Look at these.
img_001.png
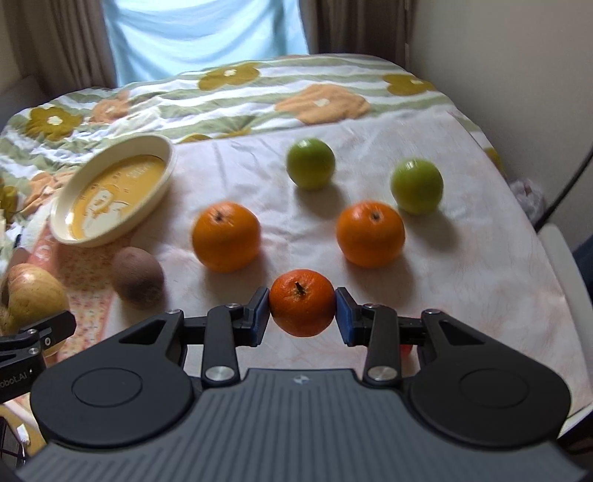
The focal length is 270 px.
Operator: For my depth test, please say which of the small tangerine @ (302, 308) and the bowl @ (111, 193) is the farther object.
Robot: bowl
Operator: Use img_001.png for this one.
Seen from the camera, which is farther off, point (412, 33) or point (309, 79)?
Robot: point (412, 33)
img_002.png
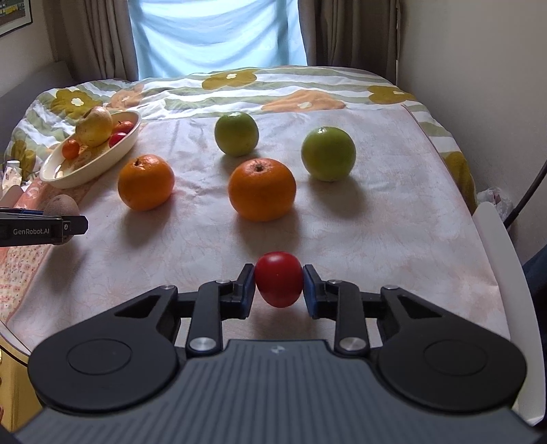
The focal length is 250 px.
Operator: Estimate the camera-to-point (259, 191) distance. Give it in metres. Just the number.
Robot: 0.200
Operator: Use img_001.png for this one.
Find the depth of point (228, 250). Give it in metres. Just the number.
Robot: 0.212
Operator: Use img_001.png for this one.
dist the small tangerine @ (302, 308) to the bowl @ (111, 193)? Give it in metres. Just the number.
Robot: 0.331
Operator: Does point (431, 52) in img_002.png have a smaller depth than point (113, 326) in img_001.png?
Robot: no
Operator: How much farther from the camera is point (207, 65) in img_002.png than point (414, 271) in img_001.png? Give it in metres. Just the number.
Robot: 1.196
